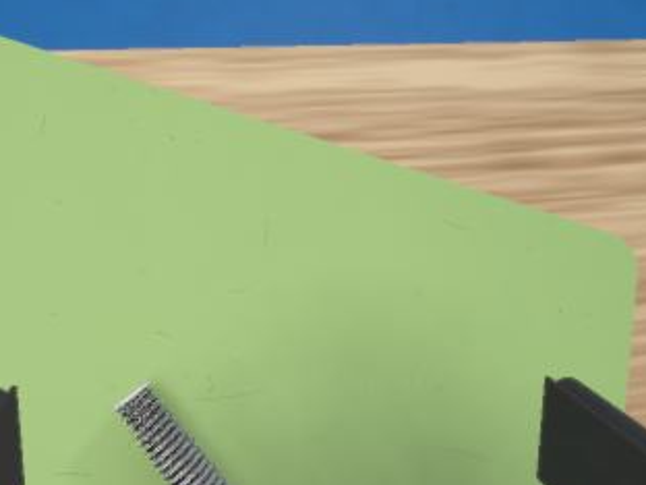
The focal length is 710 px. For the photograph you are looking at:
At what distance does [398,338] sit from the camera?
0.33 m

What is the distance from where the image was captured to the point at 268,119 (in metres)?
0.34

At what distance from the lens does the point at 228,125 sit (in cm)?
32.8

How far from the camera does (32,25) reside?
117.5 cm

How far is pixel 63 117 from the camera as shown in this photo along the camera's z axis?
0.30m

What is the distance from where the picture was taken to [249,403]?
29.7 cm
